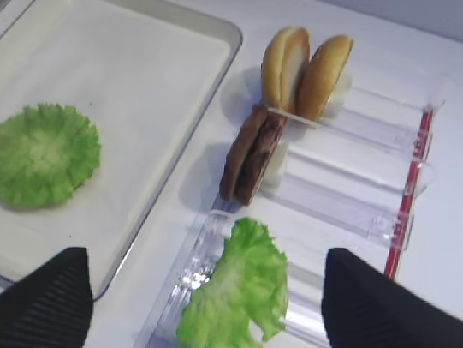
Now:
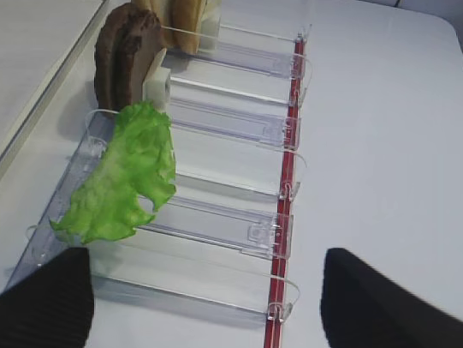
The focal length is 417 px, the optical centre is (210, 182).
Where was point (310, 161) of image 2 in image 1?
[414, 266]
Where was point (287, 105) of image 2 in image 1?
[401, 194]
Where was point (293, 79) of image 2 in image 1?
[413, 161]
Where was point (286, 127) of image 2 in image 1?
[396, 222]
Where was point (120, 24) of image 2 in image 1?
[251, 140]
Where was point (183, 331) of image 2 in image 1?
out of view
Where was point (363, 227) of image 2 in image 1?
out of view
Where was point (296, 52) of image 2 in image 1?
[422, 128]
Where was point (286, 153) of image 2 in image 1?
[392, 249]
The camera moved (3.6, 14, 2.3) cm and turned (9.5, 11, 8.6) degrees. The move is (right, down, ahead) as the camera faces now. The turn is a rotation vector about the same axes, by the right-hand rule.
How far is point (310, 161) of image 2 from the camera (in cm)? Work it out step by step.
Same point in image 1: (414, 266)
Lens distortion: small
Corrected for the turn = (414, 266) rotated by (-9.5, -11, -8.6) degrees = (343, 307)
Disparity in y = 307 − 161 = 146 px
Pixels from centre = 307 − 182 = 125 px
Depth = (focal length × move down − pixels from centre × move ahead) / disparity = (417 × 14 − 125 × 2.3) / 146 = (5838 − 287.5) / 146 = 5550.5 / 146 = 38.0 cm
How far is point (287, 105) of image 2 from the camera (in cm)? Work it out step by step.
Same point in image 1: (401, 194)
Lens distortion: small
Corrected for the turn = (401, 194) rotated by (-9.5, -11, -8.6) degrees = (318, 239)
Disparity in y = 239 − 105 = 134 px
Pixels from centre = 239 − 182 = 57 px
Depth = (focal length × move down − pixels from centre × move ahead) / disparity = (417 × 14 − 57 × 2.3) / 134 = (5838 − 131.1) / 134 = 5706.9 / 134 = 42.6 cm
